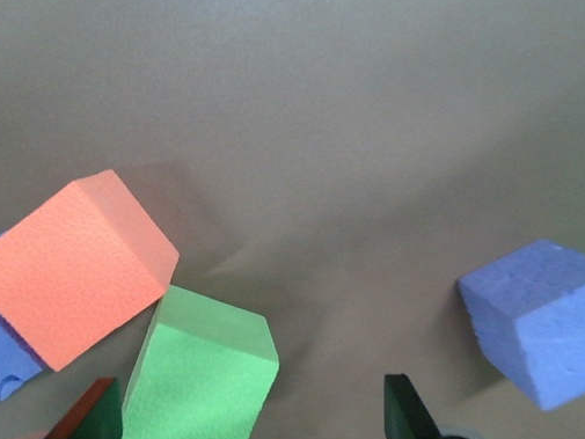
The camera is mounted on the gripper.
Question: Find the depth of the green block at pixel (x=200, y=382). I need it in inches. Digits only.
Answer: 7.8

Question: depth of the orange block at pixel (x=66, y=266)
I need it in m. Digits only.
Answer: 0.178

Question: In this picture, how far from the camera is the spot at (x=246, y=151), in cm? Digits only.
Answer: 24.2

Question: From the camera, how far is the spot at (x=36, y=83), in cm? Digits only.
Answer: 22.1

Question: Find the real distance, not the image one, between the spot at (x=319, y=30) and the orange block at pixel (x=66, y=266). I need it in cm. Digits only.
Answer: 16.8

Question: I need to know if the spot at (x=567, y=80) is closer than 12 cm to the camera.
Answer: No.

